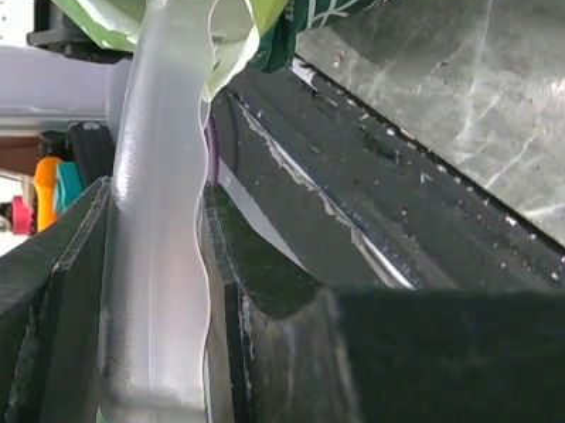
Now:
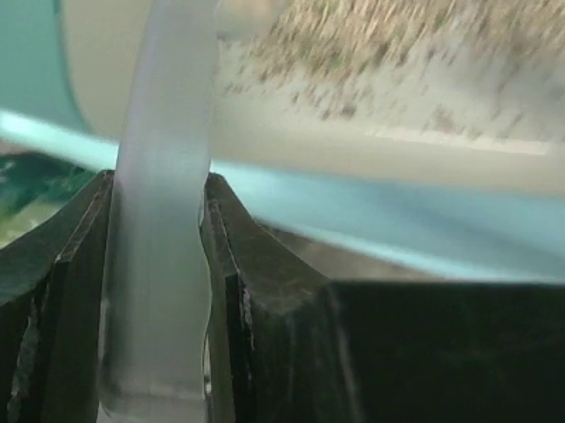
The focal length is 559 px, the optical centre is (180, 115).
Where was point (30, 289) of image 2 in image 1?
on the gripper
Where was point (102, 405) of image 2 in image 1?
on the gripper
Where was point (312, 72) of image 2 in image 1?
out of view
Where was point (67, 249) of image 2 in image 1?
on the gripper
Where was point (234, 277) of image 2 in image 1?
on the gripper
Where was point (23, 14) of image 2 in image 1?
out of view
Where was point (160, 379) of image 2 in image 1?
moved
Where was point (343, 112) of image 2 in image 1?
out of view
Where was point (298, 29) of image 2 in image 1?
out of view
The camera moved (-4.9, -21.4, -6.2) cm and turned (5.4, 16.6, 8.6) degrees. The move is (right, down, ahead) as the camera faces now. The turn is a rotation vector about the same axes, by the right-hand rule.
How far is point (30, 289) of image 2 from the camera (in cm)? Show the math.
Match in image 1: it moves with the camera, so can't triangulate
Depth ≈ 7.2 cm
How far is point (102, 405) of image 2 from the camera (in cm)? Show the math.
Match in image 1: it moves with the camera, so can't triangulate
Depth ≈ 11.1 cm
